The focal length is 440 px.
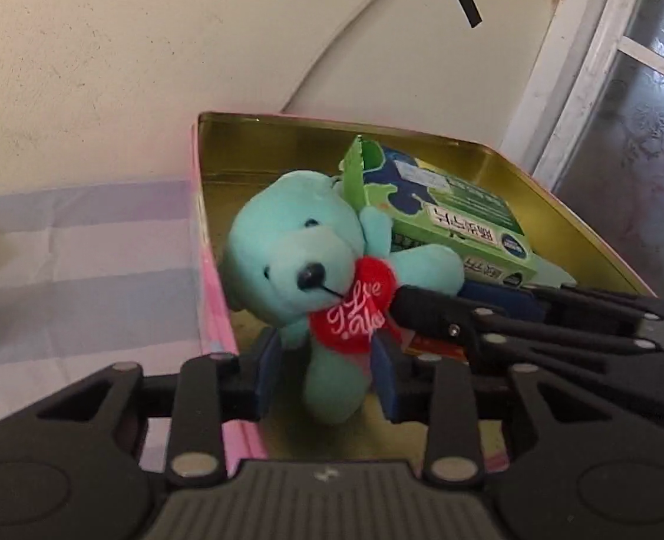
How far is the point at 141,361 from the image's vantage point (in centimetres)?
20.3

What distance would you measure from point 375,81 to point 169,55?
20.3cm

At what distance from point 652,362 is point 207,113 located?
0.317 meters

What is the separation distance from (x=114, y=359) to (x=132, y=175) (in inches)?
7.61

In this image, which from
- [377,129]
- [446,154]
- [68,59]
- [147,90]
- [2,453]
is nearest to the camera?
[2,453]

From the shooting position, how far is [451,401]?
0.082 meters

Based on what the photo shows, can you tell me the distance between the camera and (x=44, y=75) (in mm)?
243

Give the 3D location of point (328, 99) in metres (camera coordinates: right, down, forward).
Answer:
(-0.003, -0.159, 0.392)

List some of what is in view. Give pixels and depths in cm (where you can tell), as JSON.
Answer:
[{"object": "red heart", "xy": [359, 308], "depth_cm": 15.9}, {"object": "teal teddy bear", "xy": [303, 258]}, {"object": "green carton", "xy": [459, 226]}, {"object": "gold-lined tin", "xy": [559, 205], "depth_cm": 34.4}]

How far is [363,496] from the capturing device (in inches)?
2.29

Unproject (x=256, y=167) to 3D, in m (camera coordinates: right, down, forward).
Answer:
(-0.063, -0.085, 0.356)

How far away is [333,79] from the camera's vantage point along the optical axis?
37.9 centimetres

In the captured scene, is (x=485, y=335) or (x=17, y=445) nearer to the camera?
(x=17, y=445)

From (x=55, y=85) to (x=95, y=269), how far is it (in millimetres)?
144

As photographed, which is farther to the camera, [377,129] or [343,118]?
[343,118]

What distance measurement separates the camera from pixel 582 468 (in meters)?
0.057

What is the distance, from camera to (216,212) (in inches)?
12.40

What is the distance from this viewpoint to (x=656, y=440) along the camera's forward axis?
2.29 inches
